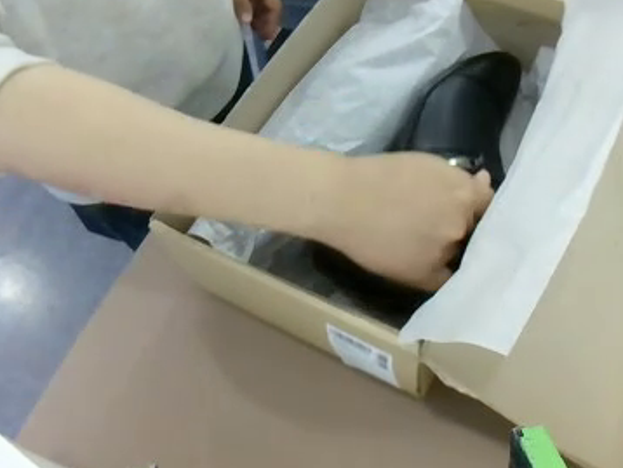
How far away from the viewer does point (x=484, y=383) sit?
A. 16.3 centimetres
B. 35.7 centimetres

B. 35.7 centimetres

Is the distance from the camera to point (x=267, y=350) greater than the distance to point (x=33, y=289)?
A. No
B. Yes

A. No

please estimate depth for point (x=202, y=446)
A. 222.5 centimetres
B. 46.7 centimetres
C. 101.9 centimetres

B. 46.7 centimetres

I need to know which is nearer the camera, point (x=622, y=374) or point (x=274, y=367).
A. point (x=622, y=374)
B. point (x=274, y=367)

A. point (x=622, y=374)

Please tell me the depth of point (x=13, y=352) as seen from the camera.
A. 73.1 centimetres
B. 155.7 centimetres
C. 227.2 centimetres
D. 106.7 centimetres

B. 155.7 centimetres

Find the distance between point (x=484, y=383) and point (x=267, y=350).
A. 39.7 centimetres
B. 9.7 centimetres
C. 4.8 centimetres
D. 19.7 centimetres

D. 19.7 centimetres

